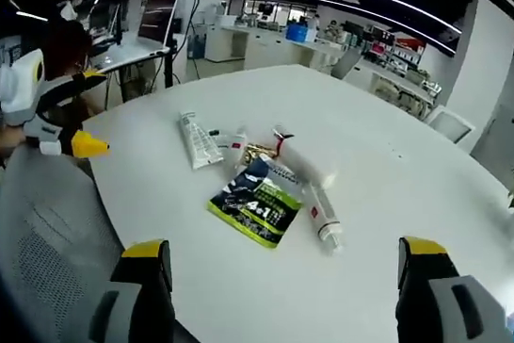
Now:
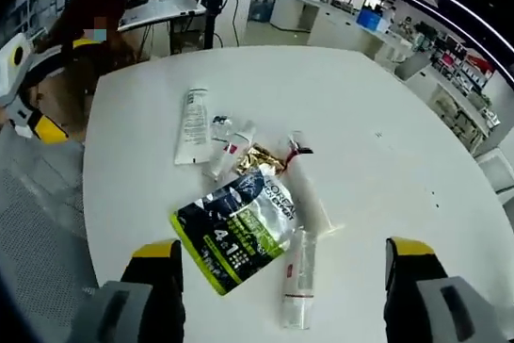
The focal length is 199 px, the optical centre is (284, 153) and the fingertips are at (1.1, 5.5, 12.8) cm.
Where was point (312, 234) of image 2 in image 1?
[317, 185]
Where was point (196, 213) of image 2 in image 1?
[227, 196]
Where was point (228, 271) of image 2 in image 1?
[270, 229]
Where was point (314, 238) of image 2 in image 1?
[321, 186]
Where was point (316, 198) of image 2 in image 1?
[309, 162]
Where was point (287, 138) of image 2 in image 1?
[272, 133]
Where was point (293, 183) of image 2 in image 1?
[287, 160]
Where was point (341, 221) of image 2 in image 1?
[334, 169]
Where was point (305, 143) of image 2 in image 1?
[286, 131]
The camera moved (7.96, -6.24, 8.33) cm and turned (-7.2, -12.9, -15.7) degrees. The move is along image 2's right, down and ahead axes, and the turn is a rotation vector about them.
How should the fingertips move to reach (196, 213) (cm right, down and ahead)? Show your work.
In image 1: (227, 196)
Lens distortion: too large to triangulate
Depth: about 22.0 cm
Right of the camera: about -10.9 cm
Down from the camera: about 7.5 cm
Offset = (right, down, depth) - fingertips = (-10.9, 7.5, 22.0) - (1.1, 5.5, 12.8) = (-12.0, 2.0, 9.2) cm
Between the fingers? no
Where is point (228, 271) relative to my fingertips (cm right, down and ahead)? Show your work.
In image 1: (270, 229)
Lens distortion: too large to triangulate
Depth: about 18.8 cm
Right of the camera: about -6.3 cm
Down from the camera: about 13.4 cm
Offset = (right, down, depth) - fingertips = (-6.3, 13.4, 18.8) - (1.1, 5.5, 12.8) = (-7.4, 7.9, 6.0) cm
Between the fingers? no
